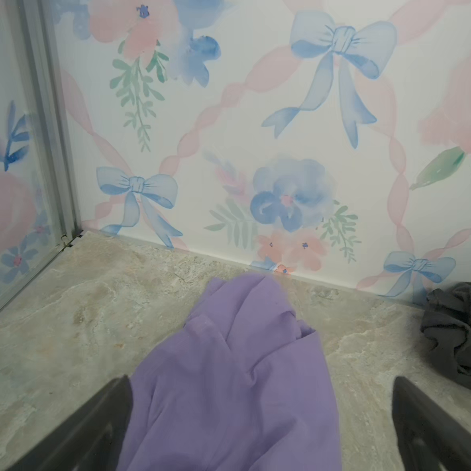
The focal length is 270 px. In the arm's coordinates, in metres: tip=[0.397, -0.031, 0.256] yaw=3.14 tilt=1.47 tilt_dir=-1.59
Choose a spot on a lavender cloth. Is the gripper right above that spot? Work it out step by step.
Lavender cloth: pixel (234, 405)
Spot straight below the gripper: below the image
Gap right in the image: about 0.025 m
Gap up in the image: about 0.110 m
Image right, in the arm's axes = (cos(yaw), sin(yaw)) = (cos(3.14), sin(3.14)) = (-1.000, 0.002)
Image up, in the arm's axes = (-sin(yaw), cos(yaw)) = (-0.002, -1.000)
Move = gap right * image right + gap up * image up = 0.025 * (-1.000, 0.002) + 0.110 * (-0.002, -1.000) = (-0.025, -0.110) m
New position = tip + move = (0.397, -0.031) + (-0.025, -0.110) = (0.372, -0.141) m
Distance to move = sqrt((-0.025)^2 + (-0.110)^2) = 0.113 m
Lined up (within 0.02 m)? 0.113 >= 0.02, so no
